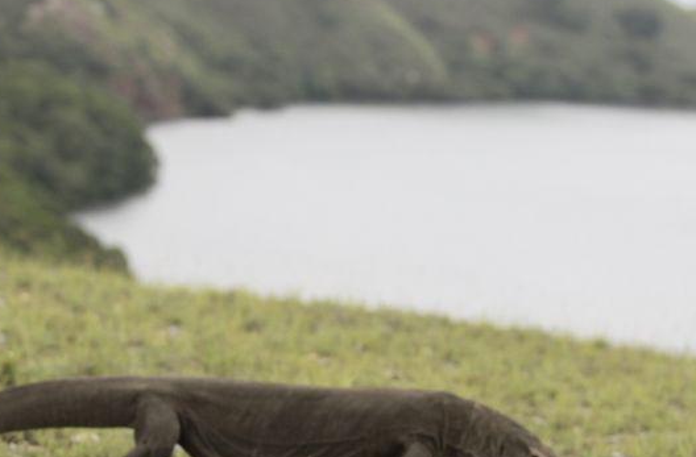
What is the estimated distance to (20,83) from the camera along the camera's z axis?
2943 inches

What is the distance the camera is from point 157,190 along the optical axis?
217ft

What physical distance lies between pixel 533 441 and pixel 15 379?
12.2 ft

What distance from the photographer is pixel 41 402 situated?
840 cm

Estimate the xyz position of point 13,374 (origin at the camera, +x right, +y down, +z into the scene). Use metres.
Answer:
(-2.41, 1.06, 10.11)

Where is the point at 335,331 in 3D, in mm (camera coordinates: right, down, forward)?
(-121, 974, 13467)

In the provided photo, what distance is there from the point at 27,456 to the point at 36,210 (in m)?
41.0

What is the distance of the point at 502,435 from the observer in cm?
887

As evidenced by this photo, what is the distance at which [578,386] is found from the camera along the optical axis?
1254 cm

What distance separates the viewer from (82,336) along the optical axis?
37.9 ft

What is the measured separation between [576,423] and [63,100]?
211ft

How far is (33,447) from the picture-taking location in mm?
8835

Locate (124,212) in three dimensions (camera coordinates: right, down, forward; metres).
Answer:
(-9.46, -0.68, 59.90)

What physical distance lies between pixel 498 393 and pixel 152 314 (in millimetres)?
3278

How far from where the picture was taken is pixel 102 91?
79573 millimetres

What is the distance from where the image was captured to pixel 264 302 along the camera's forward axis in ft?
47.6

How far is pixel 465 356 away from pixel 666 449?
114 inches
